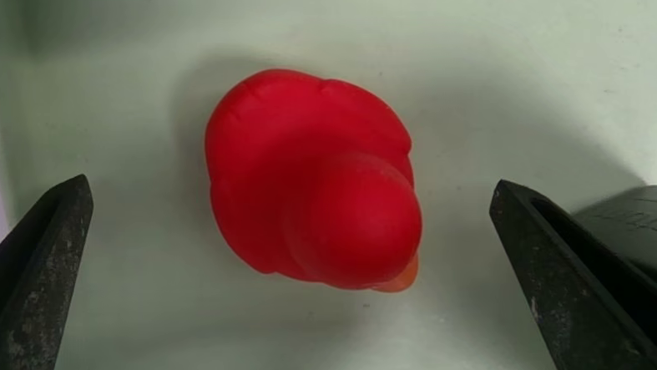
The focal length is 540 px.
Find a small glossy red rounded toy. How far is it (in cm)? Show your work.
Pixel: (306, 137)
Edges: (209, 172), (412, 184)
Apparent size = sqrt((412 - 209)^2 + (184 - 172)^2) = 203 px
True size ≈ 4.3 cm
Distance = focal length * true size / apparent size = 540 * 4.3 / 203 = 11.4 cm
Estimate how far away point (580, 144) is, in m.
0.14
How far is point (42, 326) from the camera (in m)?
0.09
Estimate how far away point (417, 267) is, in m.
0.14
